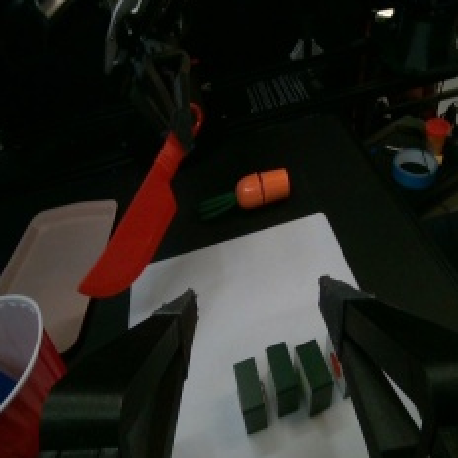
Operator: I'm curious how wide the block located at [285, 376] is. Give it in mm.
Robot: Maybe 21 millimeters.
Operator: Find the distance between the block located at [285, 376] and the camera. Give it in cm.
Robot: Around 25.5 centimeters.
